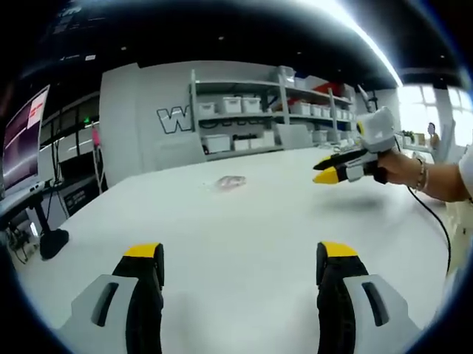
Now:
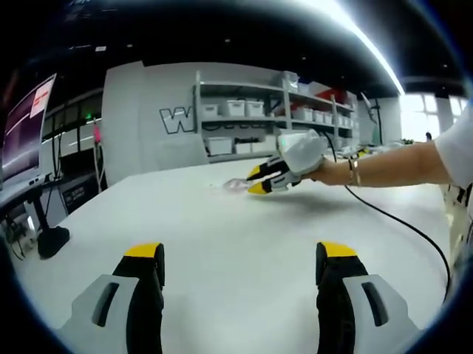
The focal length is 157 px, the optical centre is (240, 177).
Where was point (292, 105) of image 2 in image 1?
[289, 100]
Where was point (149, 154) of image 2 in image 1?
[148, 154]
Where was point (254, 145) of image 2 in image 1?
[252, 141]
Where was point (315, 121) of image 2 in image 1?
[313, 115]
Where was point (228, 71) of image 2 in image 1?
[223, 69]
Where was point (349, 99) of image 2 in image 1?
[346, 92]
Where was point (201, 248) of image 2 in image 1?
[189, 244]
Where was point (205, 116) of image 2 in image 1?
[202, 114]
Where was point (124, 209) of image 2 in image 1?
[122, 209]
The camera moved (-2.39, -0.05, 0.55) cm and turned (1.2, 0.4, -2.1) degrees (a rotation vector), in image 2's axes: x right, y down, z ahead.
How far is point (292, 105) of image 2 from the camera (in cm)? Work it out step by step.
In image 1: (289, 100)
Lens distortion: too large to triangulate
Depth ≈ 289.4 cm
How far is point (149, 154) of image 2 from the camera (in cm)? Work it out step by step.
In image 1: (148, 154)
Lens distortion: too large to triangulate
Depth ≈ 235.8 cm
